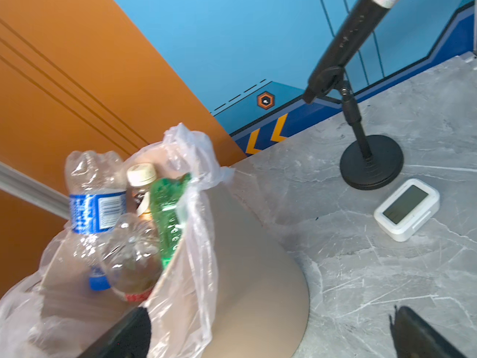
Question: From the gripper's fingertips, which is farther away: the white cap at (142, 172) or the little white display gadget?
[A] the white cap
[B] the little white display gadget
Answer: B

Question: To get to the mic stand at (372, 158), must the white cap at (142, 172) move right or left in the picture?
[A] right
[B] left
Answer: A

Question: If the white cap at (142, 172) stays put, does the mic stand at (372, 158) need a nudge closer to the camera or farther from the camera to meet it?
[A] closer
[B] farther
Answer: A

